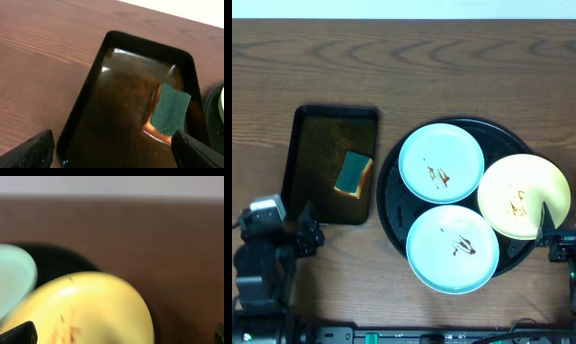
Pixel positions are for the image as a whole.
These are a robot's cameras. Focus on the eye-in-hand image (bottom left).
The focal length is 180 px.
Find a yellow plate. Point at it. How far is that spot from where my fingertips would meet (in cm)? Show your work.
Where the fingertips would meet: pixel (122, 338), depth ≈ 9.5 cm
Yellow plate: pixel (96, 323), depth ≈ 22.3 cm
Forward = object depth - fingertip depth = 22.3 - 9.5 = 12.8 cm
Right of the fingertips ≈ -3.2 cm
Down from the fingertips ≈ 2.8 cm
Distance = √(forward² + right² + down²) = √(12.8² + (-3.2)² + 2.8²) = 13.5 cm
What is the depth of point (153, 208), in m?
0.504
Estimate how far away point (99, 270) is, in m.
0.312
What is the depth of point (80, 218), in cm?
45.2
